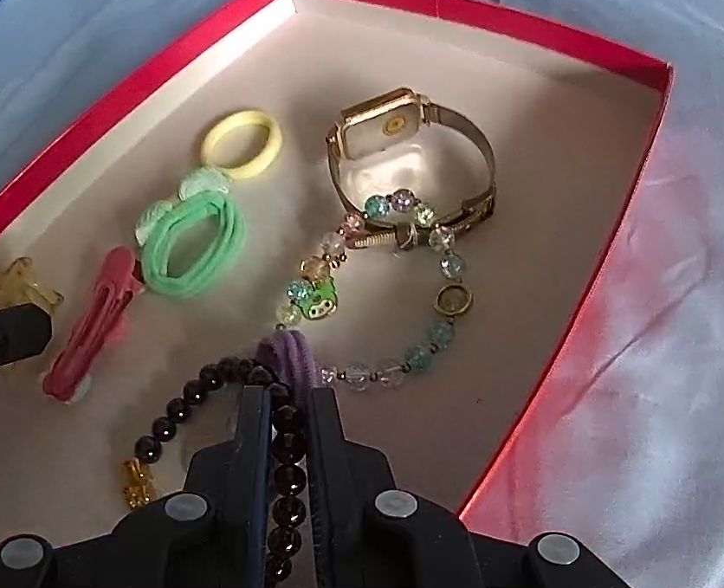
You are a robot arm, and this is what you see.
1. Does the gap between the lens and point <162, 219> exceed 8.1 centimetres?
yes
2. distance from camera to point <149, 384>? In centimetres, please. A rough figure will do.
16
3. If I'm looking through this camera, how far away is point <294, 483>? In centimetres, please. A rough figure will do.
12
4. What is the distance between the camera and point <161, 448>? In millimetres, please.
144
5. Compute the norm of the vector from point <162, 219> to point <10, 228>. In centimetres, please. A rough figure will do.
8
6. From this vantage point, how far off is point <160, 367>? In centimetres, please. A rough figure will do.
16
